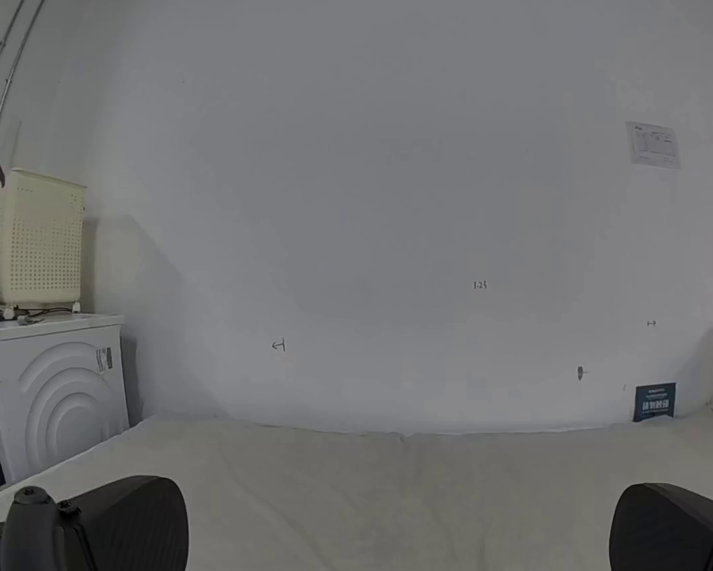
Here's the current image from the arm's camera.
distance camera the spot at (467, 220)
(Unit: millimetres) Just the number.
1121

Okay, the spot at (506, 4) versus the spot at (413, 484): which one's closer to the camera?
spot at (413, 484)

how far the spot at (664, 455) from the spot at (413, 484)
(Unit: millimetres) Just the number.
659

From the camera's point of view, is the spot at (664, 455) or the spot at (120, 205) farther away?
spot at (120, 205)

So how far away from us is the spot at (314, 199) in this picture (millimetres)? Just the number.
1211

